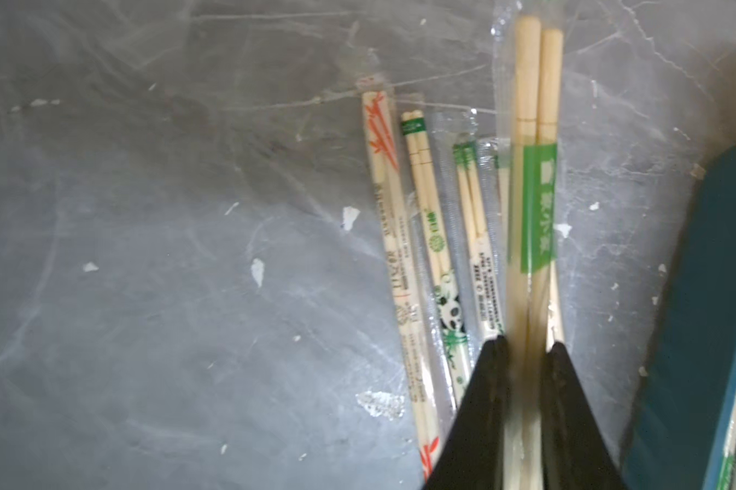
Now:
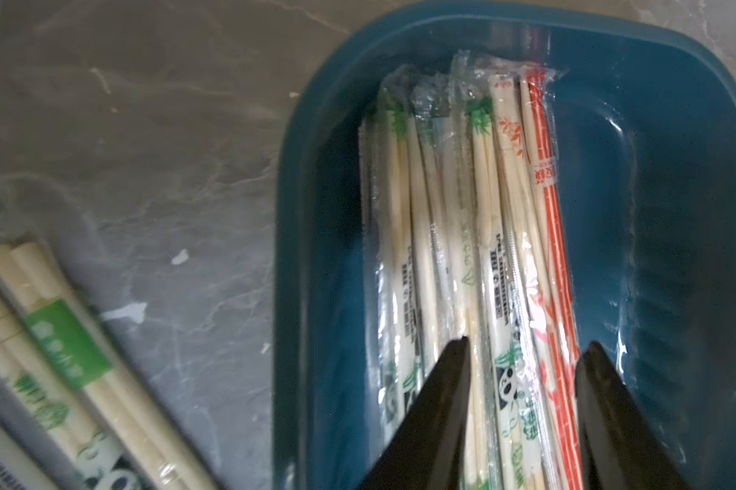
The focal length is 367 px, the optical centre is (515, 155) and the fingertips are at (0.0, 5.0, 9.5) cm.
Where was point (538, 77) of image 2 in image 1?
out of view
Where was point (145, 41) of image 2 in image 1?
[619, 73]
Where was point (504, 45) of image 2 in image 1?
out of view
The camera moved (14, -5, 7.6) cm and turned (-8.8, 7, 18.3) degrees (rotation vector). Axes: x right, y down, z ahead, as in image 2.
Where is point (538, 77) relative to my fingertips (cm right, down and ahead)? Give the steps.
In image 1: out of view, so can't triangulate
Depth by eye ≈ 15.5 cm
Right of the camera ≈ 1.0 cm
Down from the camera ≈ -3.1 cm
From the fingertips = (right, down, depth) − fingertips = (1.0, -3.1, 15.5) − (0.0, 5.0, 9.5) = (1.0, -8.1, 6.0) cm
Between the fingers? no
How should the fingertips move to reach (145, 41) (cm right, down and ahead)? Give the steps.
In image 1: (619, 73)
Lens distortion: small
Corrected for the turn = (619, 73) rotated by (8.8, -7, -18.3) degrees = (536, -8)
Shift in x = 536 − 145 = 391 px
Pixels from centre = 536 − 515 = 21 px
Depth = (focal length × move right − pixels from centre × move ahead) ÷ shift = (367 × 14 − 21 × 7.6) ÷ 391 = (5138 − 159.6) ÷ 391 = 4978.4 ÷ 391 = 12.7 cm
Right of the camera ≈ -12.9 cm
Down from the camera ≈ -3.7 cm
From the fingertips = (right, down, depth) − fingertips = (-12.9, -3.7, 12.7) − (0.0, 5.0, 9.5) = (-12.9, -8.7, 3.2) cm
Between the fingers? no
